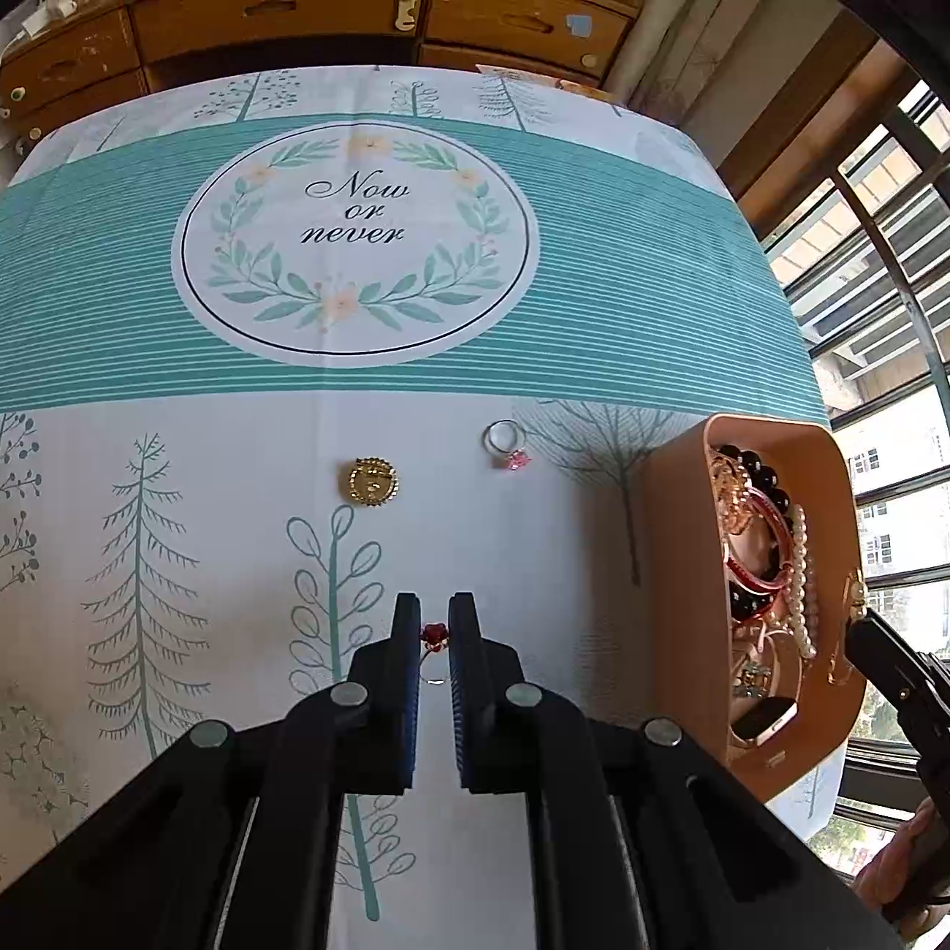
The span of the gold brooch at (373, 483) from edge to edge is 0.019 m.
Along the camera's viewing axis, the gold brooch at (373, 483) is 0.175 m out.
